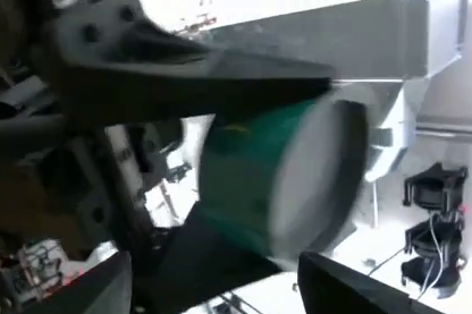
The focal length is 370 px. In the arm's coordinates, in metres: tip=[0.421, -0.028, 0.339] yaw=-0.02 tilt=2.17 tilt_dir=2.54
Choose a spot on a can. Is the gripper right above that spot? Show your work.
Can: at (279, 177)
Going straight down, the gripper lands at: (220, 265)
Offset right in the picture ≈ -0.006 m, ignoring height (the point only appears right of the landing spot because of the viewpoint)
Offset up in the picture ≈ -0.015 m, ignoring height (the point only appears above the landing spot because of the viewpoint)
Picture right, in the arm's axes = (cos(yaw), sin(yaw)) = (cos(-0.02), sin(-0.02)) = (1.000, -0.020)
Picture up, in the arm's axes = (-sin(yaw), cos(yaw)) = (0.020, 1.000)
Move = offset right · picture right + offset up · picture up = -0.006 · (1.000, -0.020) + (-0.015) · (0.020, 1.000) = (-0.006, -0.015) m
Goal = tip + move = (0.421, -0.028) + (-0.006, -0.015) = (0.415, -0.043) m
Length of the move = √((-0.006)² + (-0.015)²) = 0.016 m
Lined up (within 0.02 m)? 0.016 < 0.02, so yes
